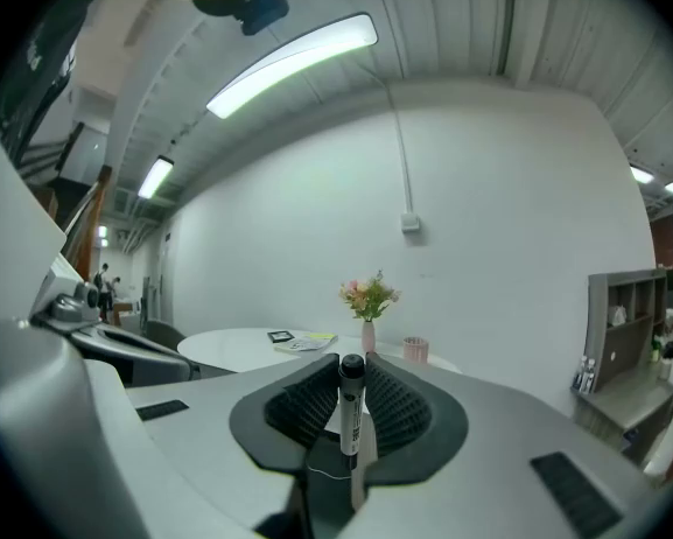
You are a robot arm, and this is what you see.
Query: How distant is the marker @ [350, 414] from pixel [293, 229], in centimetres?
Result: ~118.5 centimetres.
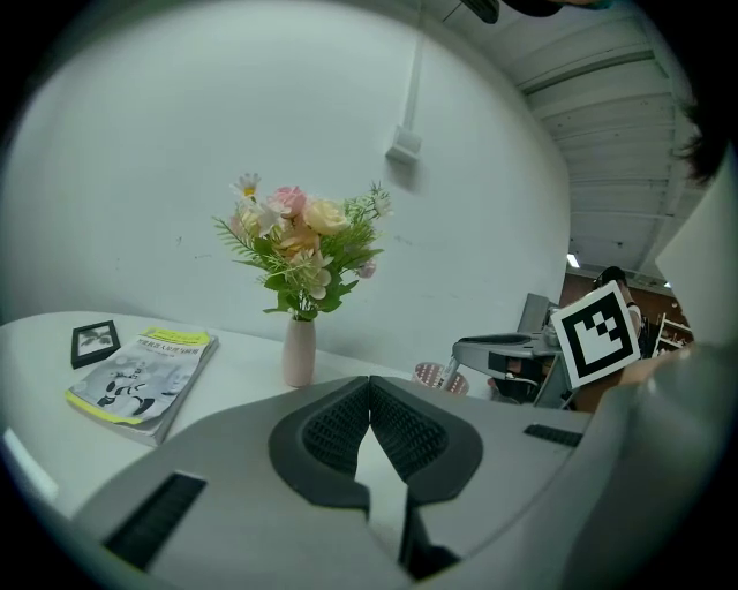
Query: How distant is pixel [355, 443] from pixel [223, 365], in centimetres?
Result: ~34.6 centimetres.
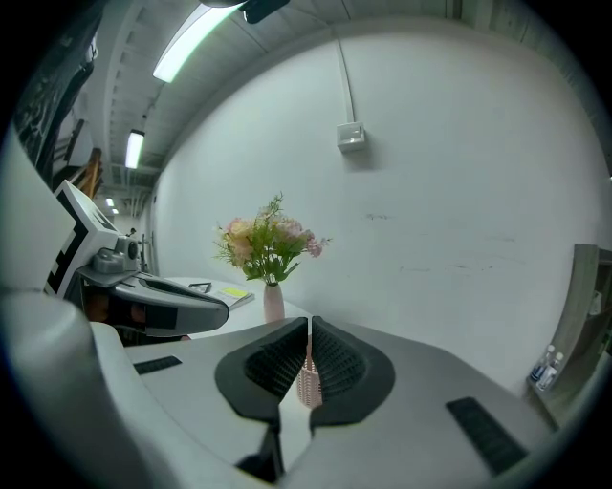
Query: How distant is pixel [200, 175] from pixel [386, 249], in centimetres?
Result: ~134.9 centimetres.
